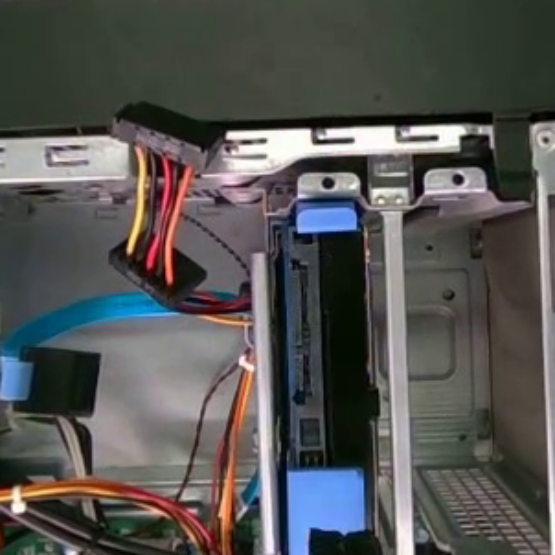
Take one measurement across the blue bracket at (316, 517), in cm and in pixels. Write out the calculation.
Actual size: about 2.2 cm
Edge pixels: (287, 517), (366, 517)
Size in pixels = 366 - 287 = 79 px
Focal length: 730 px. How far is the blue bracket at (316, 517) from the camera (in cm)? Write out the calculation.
Depth = focal length * actual size / size in pixels = 730 * 2.2 / 79 = 20.3 cm
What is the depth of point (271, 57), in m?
0.187
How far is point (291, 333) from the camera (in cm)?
20.7
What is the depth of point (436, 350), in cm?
35.7
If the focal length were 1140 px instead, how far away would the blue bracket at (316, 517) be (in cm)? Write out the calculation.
Depth = focal length * actual size / size in pixels = 1140 * 2.2 / 79 = 31.7 cm
